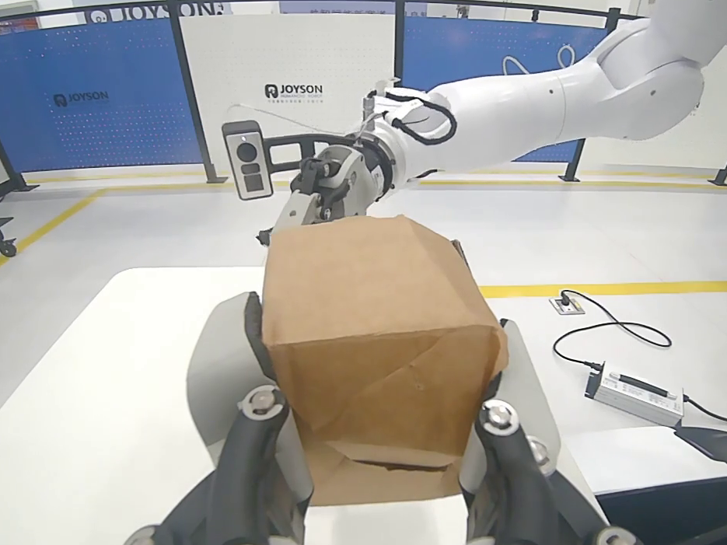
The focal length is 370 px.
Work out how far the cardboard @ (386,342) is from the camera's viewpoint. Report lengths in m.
About 0.099m
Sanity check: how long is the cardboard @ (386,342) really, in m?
About 0.100m
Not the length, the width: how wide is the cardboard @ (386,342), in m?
About 0.063m
